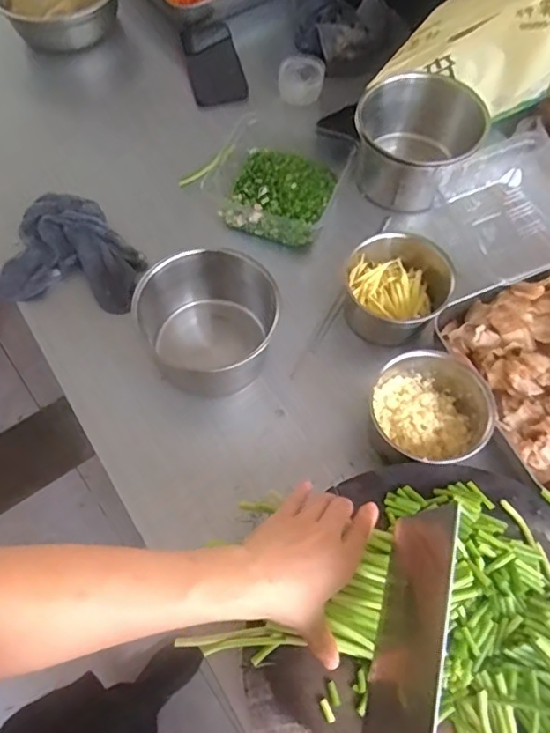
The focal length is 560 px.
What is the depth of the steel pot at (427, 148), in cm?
69.7
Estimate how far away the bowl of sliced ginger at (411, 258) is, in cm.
63.6
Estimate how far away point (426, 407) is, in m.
0.539
